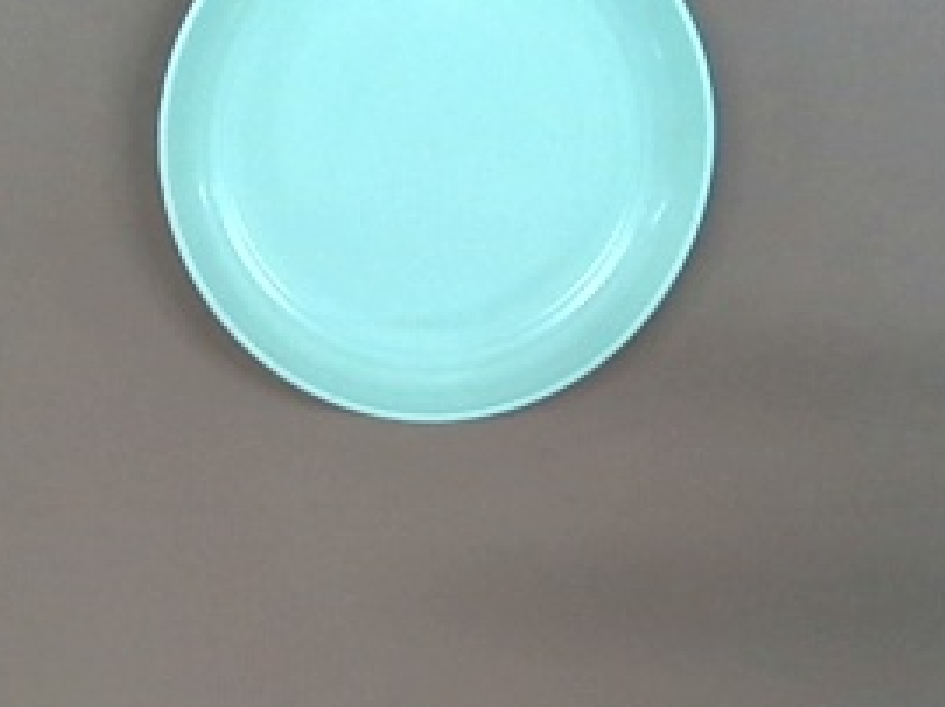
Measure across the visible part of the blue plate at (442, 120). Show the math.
Actual span ≈ 19.8 cm
Opposite edges: (162, 136), (715, 136)
Span in the image = 715 - 162 = 553 px
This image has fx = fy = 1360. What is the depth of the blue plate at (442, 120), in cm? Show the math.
Depth = focal length × actual span / span in the image = 1360 × 19.8 / 553 = 48.7 cm
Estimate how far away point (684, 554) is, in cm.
56.2
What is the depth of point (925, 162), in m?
0.511
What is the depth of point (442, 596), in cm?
56.7
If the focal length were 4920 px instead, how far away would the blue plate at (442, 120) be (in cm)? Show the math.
Depth = focal length × actual span / span in the image = 4920 × 19.8 / 553 = 176.2 cm
